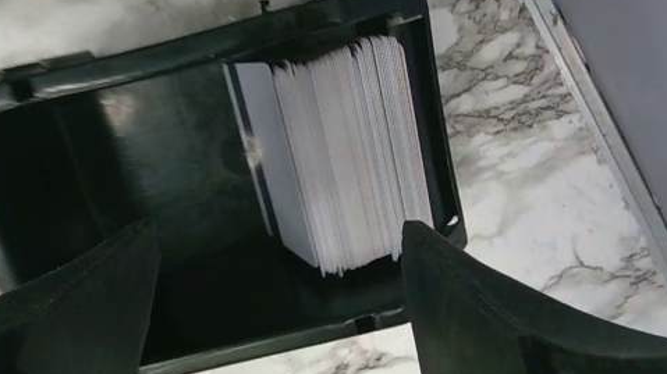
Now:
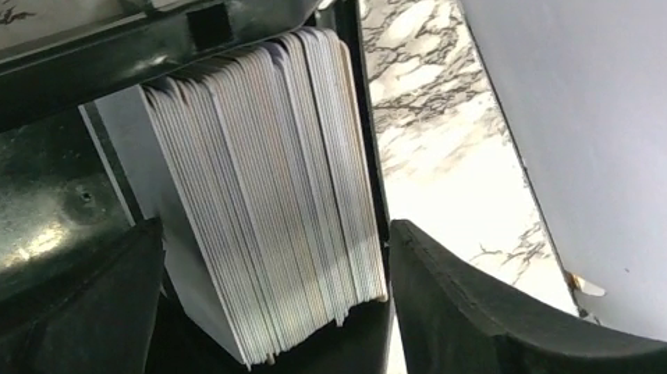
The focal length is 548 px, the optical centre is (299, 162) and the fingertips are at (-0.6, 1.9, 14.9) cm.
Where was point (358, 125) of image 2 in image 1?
[411, 103]
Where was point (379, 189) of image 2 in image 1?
[447, 170]
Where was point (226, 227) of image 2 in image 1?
[315, 165]
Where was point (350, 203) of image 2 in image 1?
[404, 160]
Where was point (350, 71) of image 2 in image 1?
[405, 65]
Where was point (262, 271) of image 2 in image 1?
[337, 202]
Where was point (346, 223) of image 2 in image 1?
[401, 175]
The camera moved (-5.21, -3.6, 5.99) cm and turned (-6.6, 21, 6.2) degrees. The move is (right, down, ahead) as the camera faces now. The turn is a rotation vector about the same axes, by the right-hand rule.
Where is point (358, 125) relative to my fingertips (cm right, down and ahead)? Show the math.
Match in image 1: (411, 103)
Lens distortion: small
Without the rotation = (411, 103) rotated by (6.6, -21, -6.2) degrees = (197, 37)
Shift in x = 197 - 358 = -161 px
Pixels from centre = 197 - 299 = -102 px
Depth = (focal length * move right - pixels from centre * move ahead) / shift = (548 * (-5.21) - (-102) * 5.99) / (-161) = (-2855.08 - (-610.98)) / (-161) = -2244.1 / (-161) = 13.9 cm
Right of the camera = (x - centre x) * depth / focal length = (358 - 299) * 13.9 / 548 = 1.5 cm
Down from the camera = (y - centre y) * depth / focal length = (125 - 162) * 13.9 / 548 = -0.9 cm
From the fingertips = (right, down, depth) - fingertips = (1.5, -0.9, 13.9) - (-0.6, 1.9, 14.9) = (2.1, -2.8, -1.0) cm
If I closed now, would that point be between the fingertips? no
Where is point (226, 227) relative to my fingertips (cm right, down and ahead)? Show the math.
Match in image 1: (315, 165)
Lens distortion: small
Without the rotation = (315, 165) rotated by (6.6, -21, -6.2) degrees = (103, 109)
Shift in x = 103 - 226 = -123 px
Pixels from centre = 103 - 299 = -196 px
Depth = (focal length * move right - pixels from centre * move ahead) / shift = (548 * (-5.21) - (-196) * 5.99) / (-123) = (-2855.08 - (-1174.04)) / (-123) = -1681.04 / (-123) = 13.7 cm
Right of the camera = (x - centre x) * depth / focal length = (226 - 299) * 13.7 / 548 = -1.8 cm
Down from the camera = (y - centre y) * depth / focal length = (227 - 162) * 13.7 / 548 = 1.6 cm
From the fingertips = (right, down, depth) - fingertips = (-1.8, 1.6, 13.7) - (-0.6, 1.9, 14.9) = (-1.2, -0.3, -1.2) cm
If I closed now, would that point be between the fingertips? maybe
